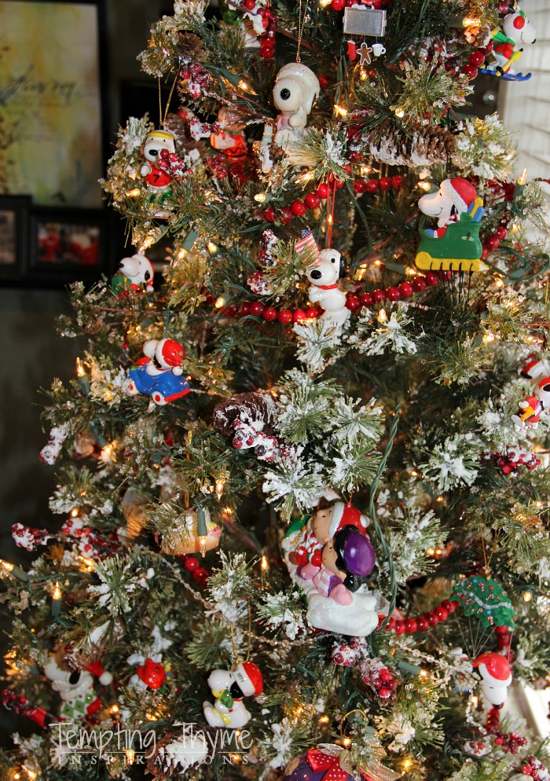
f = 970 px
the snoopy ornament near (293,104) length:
8 cm.
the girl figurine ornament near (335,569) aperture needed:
7 cm.
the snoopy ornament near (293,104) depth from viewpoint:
78 cm.
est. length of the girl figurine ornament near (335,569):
11 cm.
